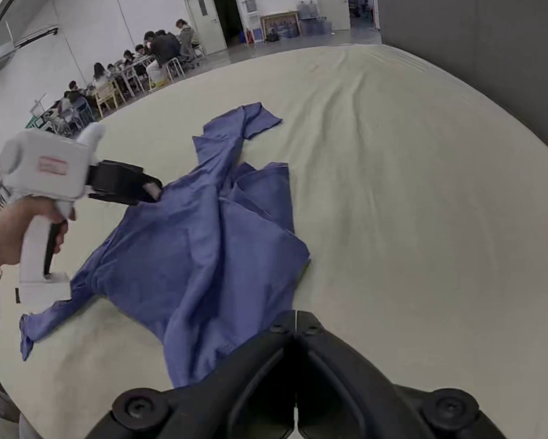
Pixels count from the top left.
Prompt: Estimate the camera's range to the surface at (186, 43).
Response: It's 381.8 cm away.

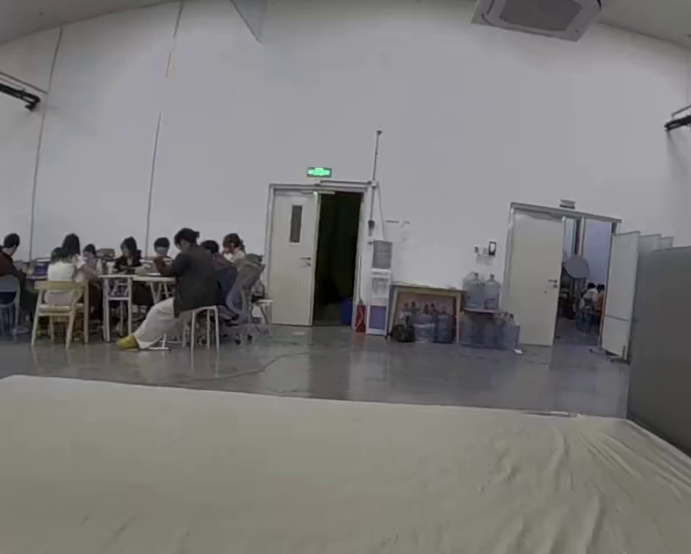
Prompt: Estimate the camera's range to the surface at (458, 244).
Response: It's 729.2 cm away.

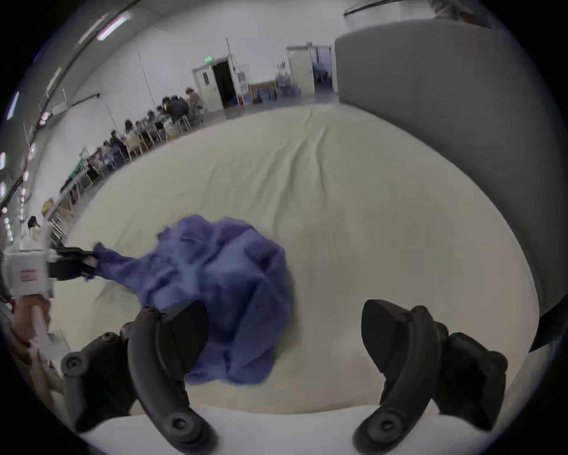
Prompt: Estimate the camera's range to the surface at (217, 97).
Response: It's 493.2 cm away.

